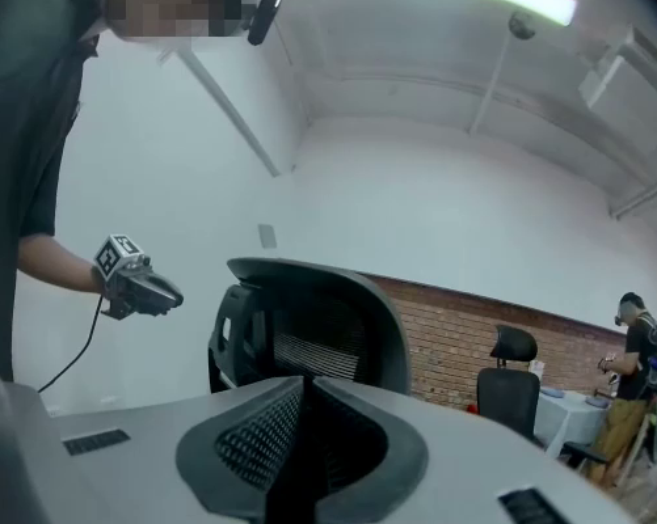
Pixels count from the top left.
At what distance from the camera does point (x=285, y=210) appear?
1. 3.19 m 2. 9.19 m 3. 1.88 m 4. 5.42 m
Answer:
3. 1.88 m
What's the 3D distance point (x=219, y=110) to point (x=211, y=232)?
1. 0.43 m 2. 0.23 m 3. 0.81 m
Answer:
3. 0.81 m
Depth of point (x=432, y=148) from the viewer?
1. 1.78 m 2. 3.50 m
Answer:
1. 1.78 m
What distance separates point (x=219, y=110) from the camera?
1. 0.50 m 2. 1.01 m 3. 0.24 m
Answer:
2. 1.01 m
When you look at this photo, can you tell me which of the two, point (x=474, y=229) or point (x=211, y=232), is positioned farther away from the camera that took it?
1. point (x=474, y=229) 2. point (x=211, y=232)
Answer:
1. point (x=474, y=229)
